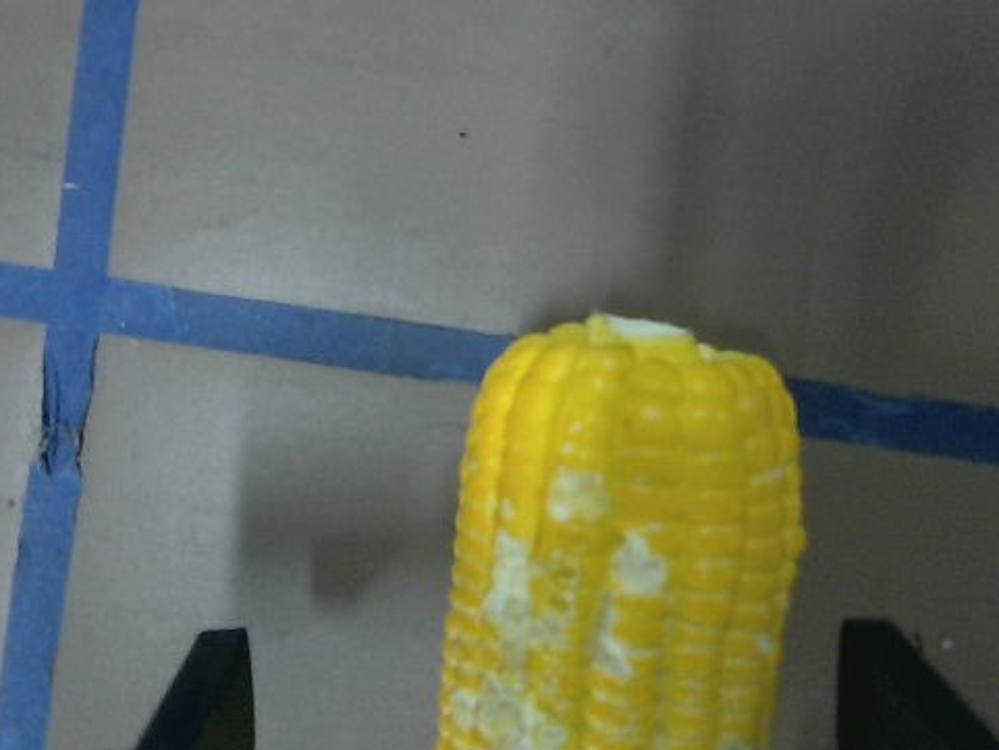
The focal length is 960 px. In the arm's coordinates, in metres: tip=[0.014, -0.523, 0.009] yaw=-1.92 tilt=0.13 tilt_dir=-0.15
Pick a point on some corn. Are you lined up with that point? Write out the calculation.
Corn: at (630, 528)
Where the gripper would land: (537, 648)
Error right in the picture ~ 0.011 m
Error up in the picture ~ 0.028 m
Picture right, in the arm's axes = (cos(yaw), sin(yaw)) = (cos(-1.92), sin(-1.92)) = (-0.342, -0.940)
Picture up, in the arm's axes = (-sin(yaw), cos(yaw)) = (0.940, -0.342)
Move = error right * picture right + error up * picture up = 0.011 * (-0.342, -0.940) + 0.028 * (0.940, -0.342) = (0.023, -0.020) m
Goal = tip + move = (0.014, -0.523) + (0.023, -0.020) = (0.037, -0.543) m
Distance to move = sqrt(0.023**2 + (-0.020)**2) = 0.030 m
Lined up (within 0.02 m)? 0.030 >= 0.02, so no
